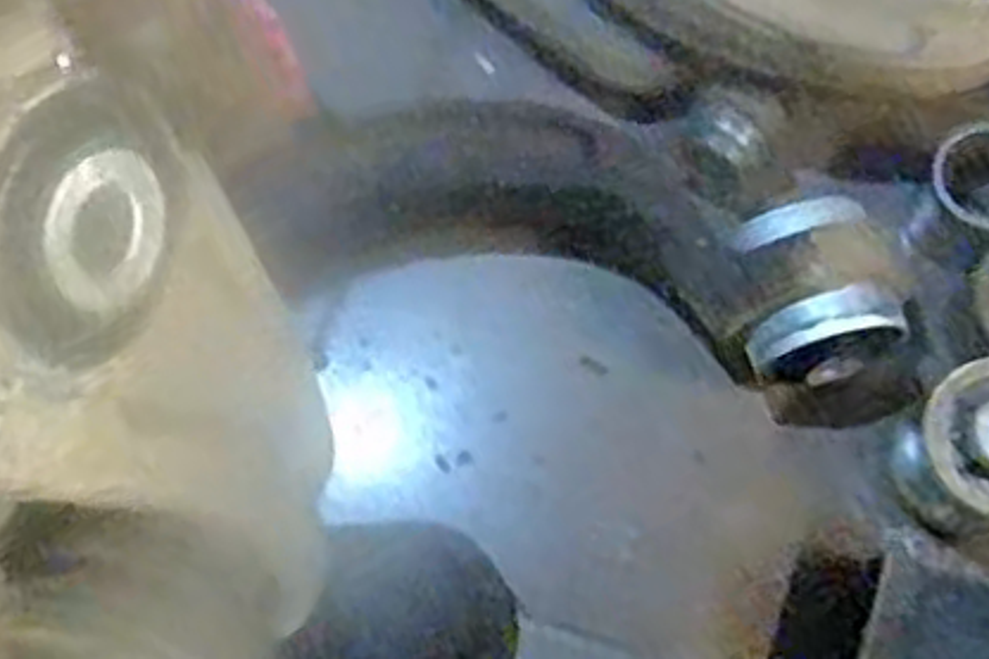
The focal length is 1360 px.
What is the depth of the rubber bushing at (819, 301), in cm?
64.3
